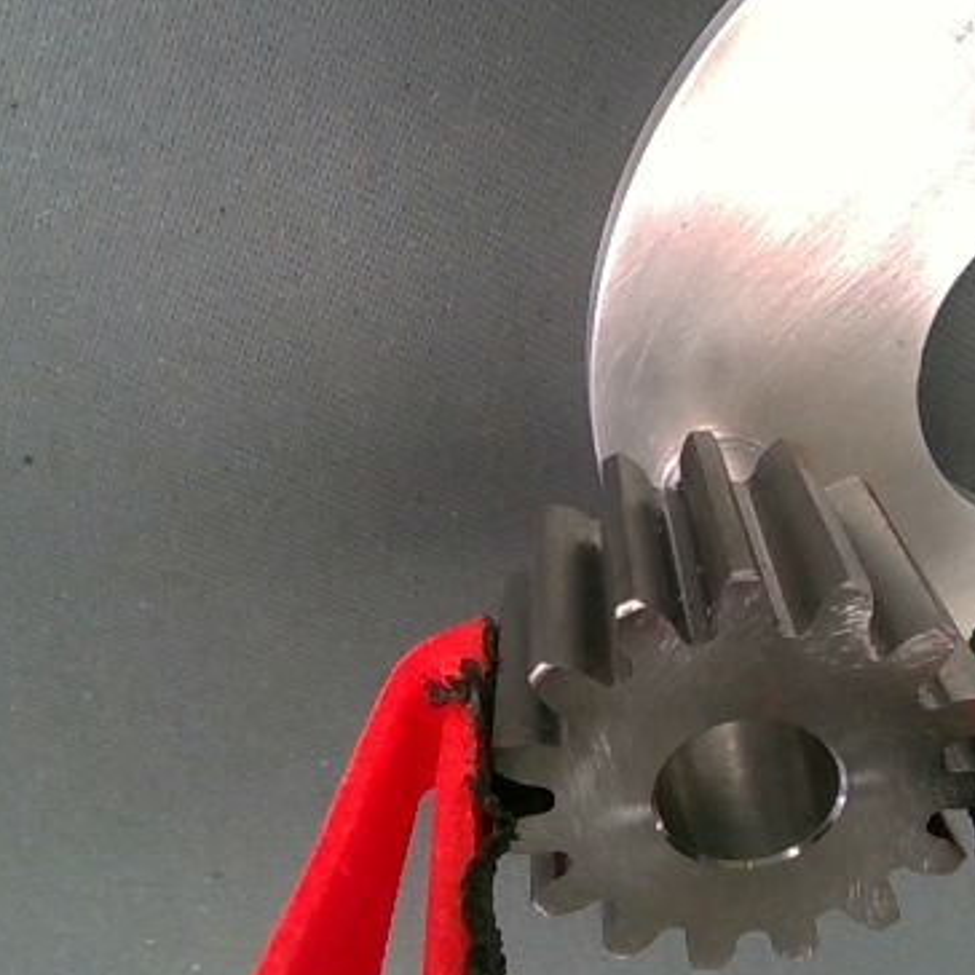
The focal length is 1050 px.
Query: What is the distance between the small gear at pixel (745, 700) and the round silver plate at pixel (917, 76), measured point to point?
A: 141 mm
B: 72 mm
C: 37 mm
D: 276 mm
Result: B
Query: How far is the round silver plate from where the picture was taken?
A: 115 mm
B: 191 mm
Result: A
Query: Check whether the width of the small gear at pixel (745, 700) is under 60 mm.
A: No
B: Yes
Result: B
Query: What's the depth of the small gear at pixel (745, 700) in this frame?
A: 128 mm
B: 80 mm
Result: B
